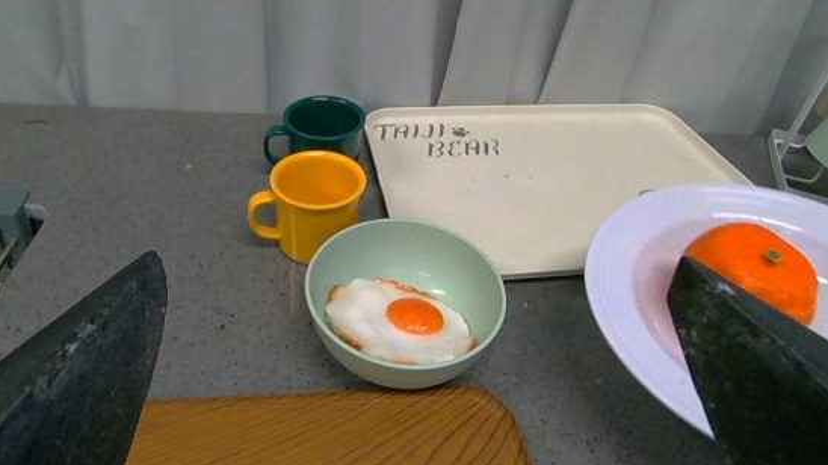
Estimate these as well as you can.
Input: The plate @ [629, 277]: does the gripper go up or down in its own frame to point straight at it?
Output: Down
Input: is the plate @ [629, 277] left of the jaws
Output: No
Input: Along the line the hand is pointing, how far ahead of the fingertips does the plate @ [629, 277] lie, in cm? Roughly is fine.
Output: 21 cm
